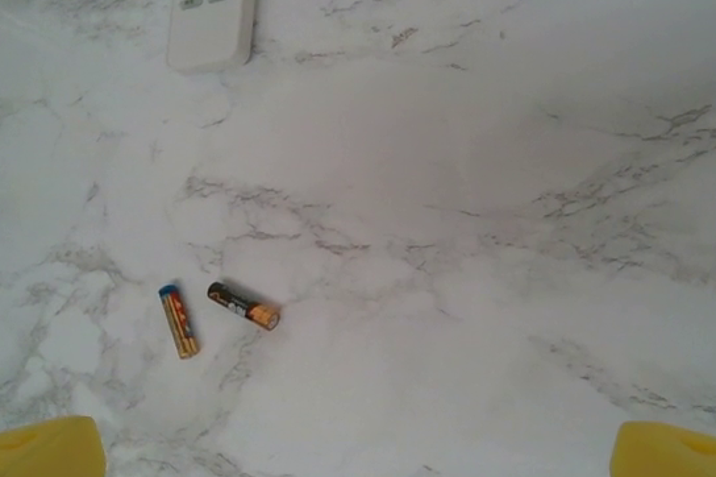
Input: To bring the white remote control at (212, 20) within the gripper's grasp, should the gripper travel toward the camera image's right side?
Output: No
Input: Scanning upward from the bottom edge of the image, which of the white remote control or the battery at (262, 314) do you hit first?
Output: The battery
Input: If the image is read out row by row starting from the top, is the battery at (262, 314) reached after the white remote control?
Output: Yes
